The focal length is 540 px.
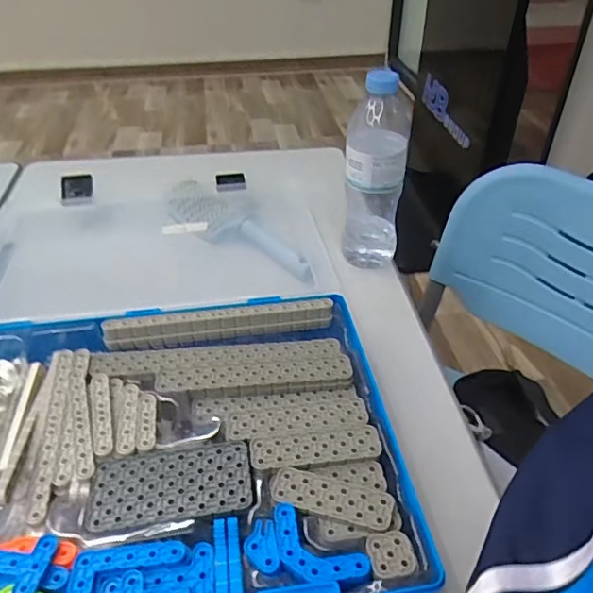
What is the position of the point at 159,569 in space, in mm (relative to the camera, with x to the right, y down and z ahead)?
(-79, 158, 315)

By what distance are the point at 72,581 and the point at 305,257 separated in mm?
386

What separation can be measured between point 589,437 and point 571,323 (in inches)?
20.79

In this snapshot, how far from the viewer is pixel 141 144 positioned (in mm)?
2391

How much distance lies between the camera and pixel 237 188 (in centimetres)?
70.8

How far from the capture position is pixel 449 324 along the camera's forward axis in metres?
1.39

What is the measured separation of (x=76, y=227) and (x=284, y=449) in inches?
17.54

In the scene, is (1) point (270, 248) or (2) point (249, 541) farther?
(1) point (270, 248)

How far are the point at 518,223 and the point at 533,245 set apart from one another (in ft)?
0.12

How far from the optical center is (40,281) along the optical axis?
686 millimetres

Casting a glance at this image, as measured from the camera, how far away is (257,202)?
27.55 inches

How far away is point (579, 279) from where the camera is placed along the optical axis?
0.71 m

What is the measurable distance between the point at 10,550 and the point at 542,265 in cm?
67.9

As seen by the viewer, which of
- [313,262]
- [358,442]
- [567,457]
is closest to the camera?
[567,457]

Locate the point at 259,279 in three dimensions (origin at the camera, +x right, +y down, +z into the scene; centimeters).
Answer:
(-4.4, -2.1, 64.7)

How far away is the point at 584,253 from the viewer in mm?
696

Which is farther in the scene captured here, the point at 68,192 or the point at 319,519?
the point at 68,192

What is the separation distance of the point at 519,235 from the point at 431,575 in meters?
0.55

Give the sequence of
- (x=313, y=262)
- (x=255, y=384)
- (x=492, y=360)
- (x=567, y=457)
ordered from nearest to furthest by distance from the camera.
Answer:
(x=567, y=457)
(x=255, y=384)
(x=313, y=262)
(x=492, y=360)

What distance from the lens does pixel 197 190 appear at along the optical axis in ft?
2.33

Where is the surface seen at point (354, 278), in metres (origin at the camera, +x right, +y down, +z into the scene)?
(0.065, -0.021, 0.610)

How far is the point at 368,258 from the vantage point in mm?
642
